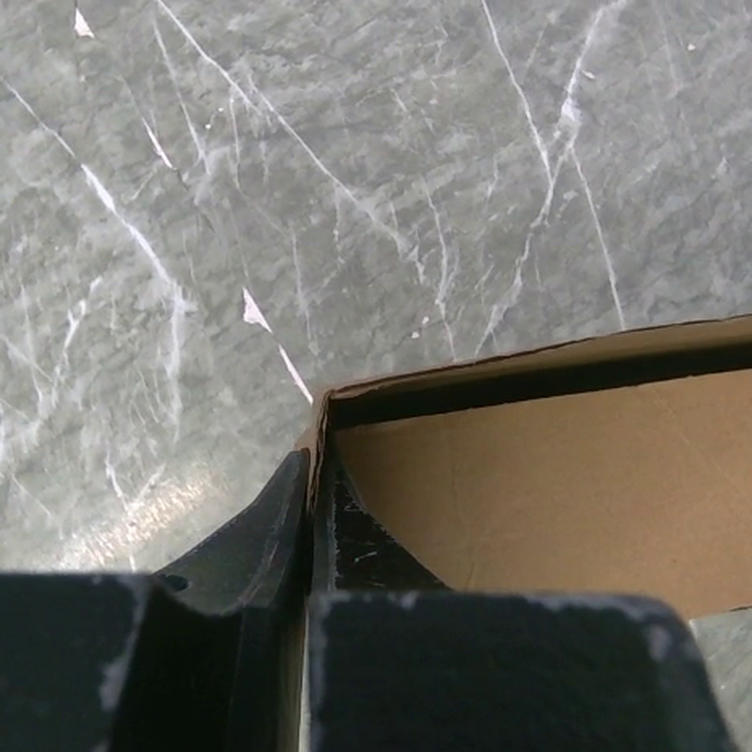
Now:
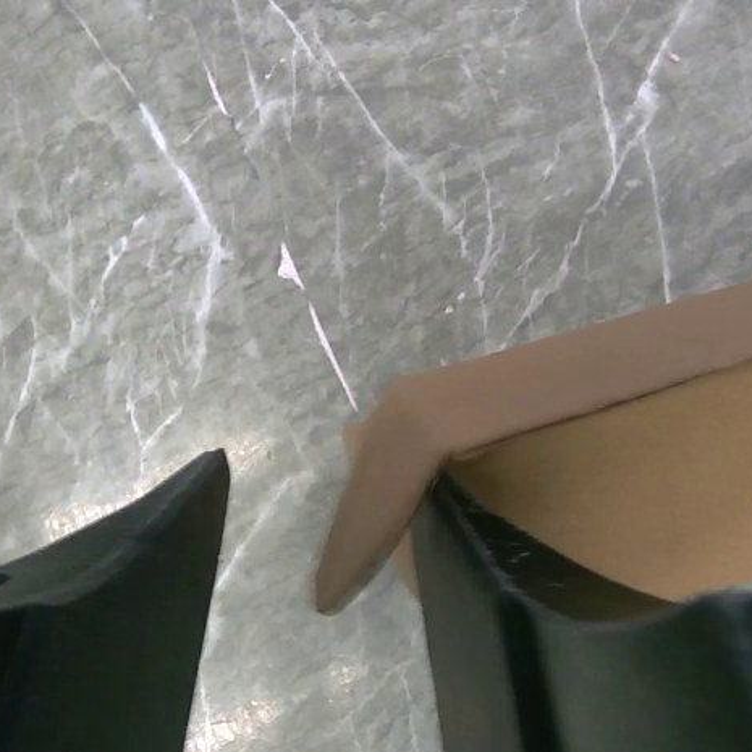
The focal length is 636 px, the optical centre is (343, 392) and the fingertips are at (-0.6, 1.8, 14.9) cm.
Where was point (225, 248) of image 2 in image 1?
[187, 300]
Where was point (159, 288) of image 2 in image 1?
[125, 348]
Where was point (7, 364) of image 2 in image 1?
out of view
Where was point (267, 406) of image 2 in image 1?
[251, 452]
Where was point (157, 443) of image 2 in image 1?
[143, 505]
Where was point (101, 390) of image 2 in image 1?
[77, 459]
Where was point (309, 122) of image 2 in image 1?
[255, 166]
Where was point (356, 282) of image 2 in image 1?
[322, 318]
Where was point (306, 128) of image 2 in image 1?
[253, 173]
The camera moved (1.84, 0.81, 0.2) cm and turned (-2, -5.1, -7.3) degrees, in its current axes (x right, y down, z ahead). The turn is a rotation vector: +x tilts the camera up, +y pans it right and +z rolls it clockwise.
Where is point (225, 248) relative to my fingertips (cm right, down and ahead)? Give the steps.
Match in image 1: (187, 300)
Lens distortion: small
Without the rotation = (187, 300) rotated by (2, 5.1, 7.3) degrees = (259, 264)
Shift in x = 259 - 225 = 34 px
Pixels from centre = 259 - 343 = -84 px
Depth = (focal length * move right - pixels from centre * move ahead) / shift = (636 * 1.84 - (-84) * 0.2) / 34 = (1170.24 - (-16.8)) / 34 = 1187.04 / 34 = 34.9 cm
Right of the camera = (x - centre x) * depth / focal length = (225 - 343) * 34.9 / 636 = -6.5 cm
Down from the camera = (y - centre y) * depth / focal length = (248 - 392) * 34.9 / 636 = -7.9 cm
From the fingertips = (right, down, depth) - fingertips = (-6.5, -7.9, 34.9) - (-0.6, 1.8, 14.9) = (-5.9, -9.7, 20.0) cm
Between the fingers? no
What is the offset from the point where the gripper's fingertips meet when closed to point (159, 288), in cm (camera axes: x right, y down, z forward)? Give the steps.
Match in image 1: (125, 348)
Lens distortion: small
Without the rotation = (125, 348) rotated by (2, 5.1, 7.3) degrees = (194, 304)
Shift in x = 194 - 159 = 35 px
Pixels from centre = 194 - 343 = -149 px
Depth = (focal length * move right - pixels from centre * move ahead) / shift = (636 * 1.84 - (-149) * 0.2) / 35 = (1170.24 - (-29.8)) / 35 = 1200.04 / 35 = 34.3 cm
Right of the camera = (x - centre x) * depth / focal length = (159 - 343) * 34.3 / 636 = -9.9 cm
Down from the camera = (y - centre y) * depth / focal length = (288 - 392) * 34.3 / 636 = -5.6 cm
From the fingertips = (right, down, depth) - fingertips = (-9.9, -5.6, 34.3) - (-0.6, 1.8, 14.9) = (-9.3, -7.4, 19.4) cm
Between the fingers? no
